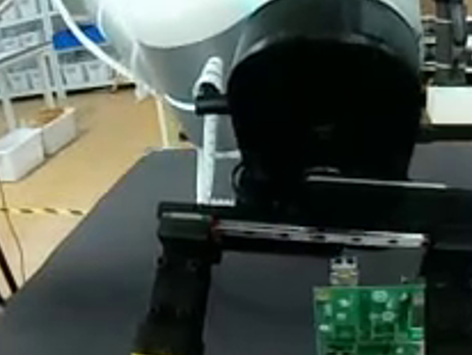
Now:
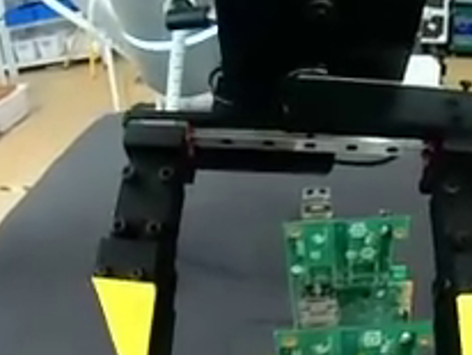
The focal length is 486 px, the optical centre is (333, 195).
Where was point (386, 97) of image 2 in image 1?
[389, 198]
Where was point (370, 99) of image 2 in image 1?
[374, 200]
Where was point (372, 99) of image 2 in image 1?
[377, 200]
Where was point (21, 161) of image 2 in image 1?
[68, 185]
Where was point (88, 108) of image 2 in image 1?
[135, 139]
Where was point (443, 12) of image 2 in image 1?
out of view
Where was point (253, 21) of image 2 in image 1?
[264, 140]
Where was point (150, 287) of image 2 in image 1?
out of view
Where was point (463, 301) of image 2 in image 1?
out of view
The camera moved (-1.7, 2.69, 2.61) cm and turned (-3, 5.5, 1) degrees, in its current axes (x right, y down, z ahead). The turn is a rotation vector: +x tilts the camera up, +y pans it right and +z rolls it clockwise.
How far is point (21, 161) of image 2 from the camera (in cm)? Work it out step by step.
Match in image 1: (68, 185)
Lens distortion: too large to triangulate
Depth by eye ~ 238.0 cm
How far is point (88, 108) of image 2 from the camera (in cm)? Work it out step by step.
Match in image 1: (135, 139)
Lens distortion: too large to triangulate
Depth by eye ~ 299.5 cm
